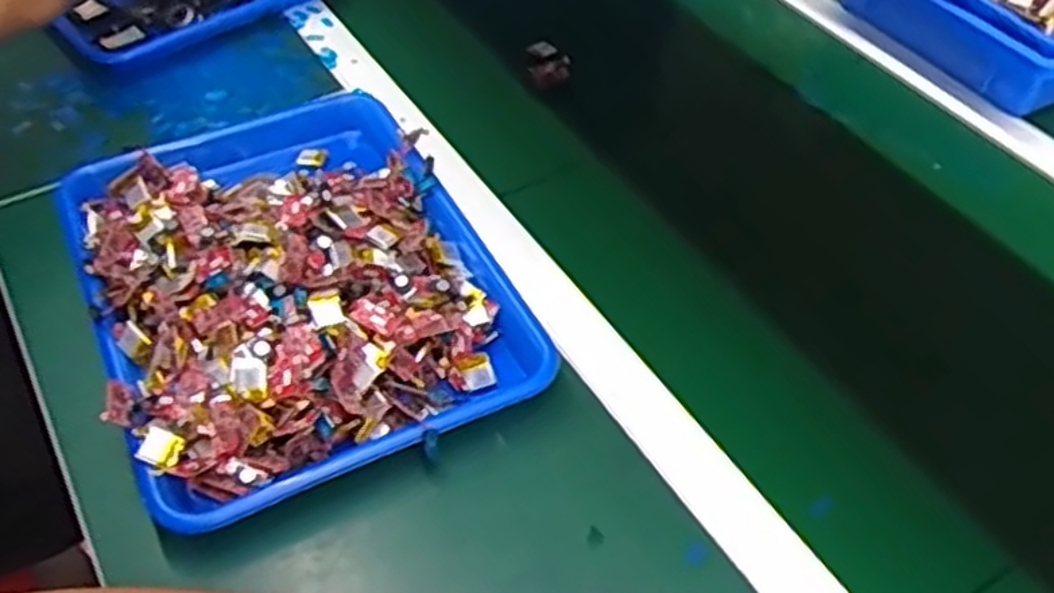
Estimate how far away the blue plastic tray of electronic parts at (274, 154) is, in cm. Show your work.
Edges: (135, 477), (551, 338)
Physical size ≈ 29.6 cm
Apparent size = √((551 − 135)² + (477 − 338)²) = 439 px
Focal length ≈ 950 px
Distance from the camera = focal length × physical size / apparent size = 950 × 29.6 / 439 = 64.1 cm
